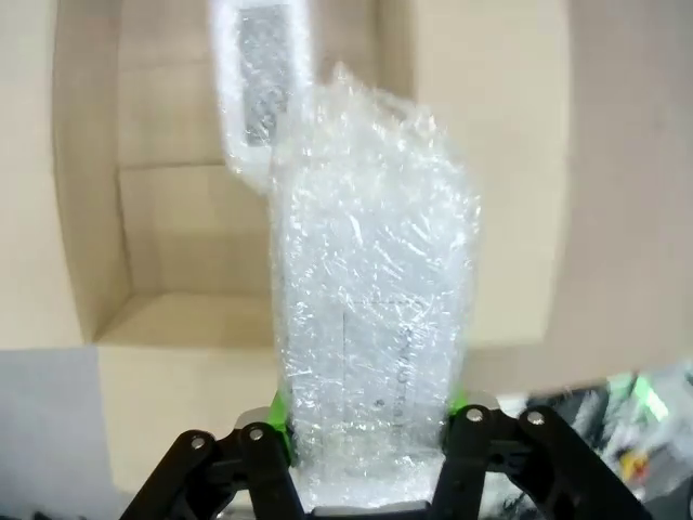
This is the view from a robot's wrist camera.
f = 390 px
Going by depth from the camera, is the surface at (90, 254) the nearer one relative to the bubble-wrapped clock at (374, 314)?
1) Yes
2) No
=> 2)
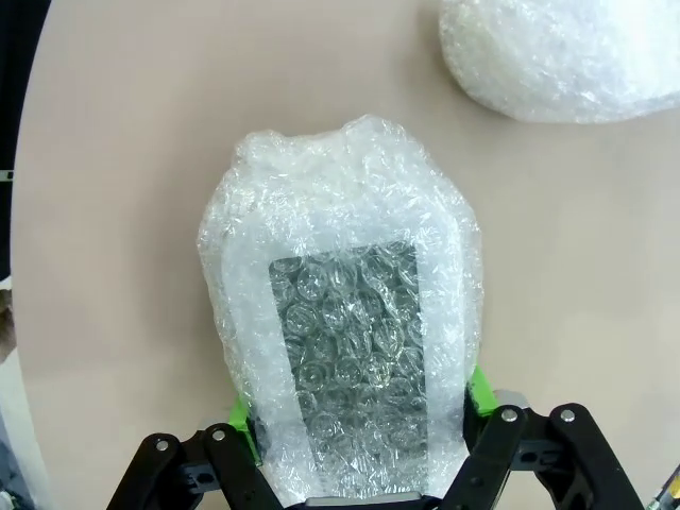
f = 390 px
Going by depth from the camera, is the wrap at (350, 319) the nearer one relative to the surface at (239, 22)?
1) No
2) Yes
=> 2)
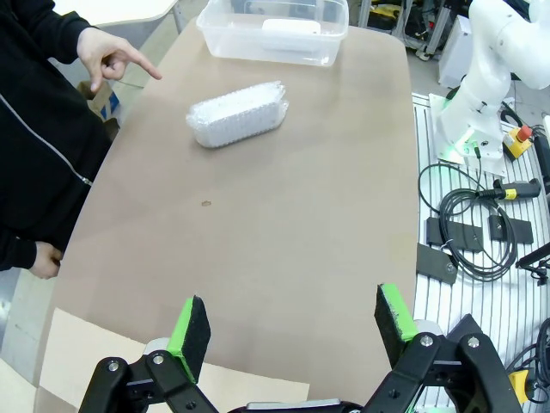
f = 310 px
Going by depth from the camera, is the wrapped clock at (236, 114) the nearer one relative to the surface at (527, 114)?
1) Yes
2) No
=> 1)
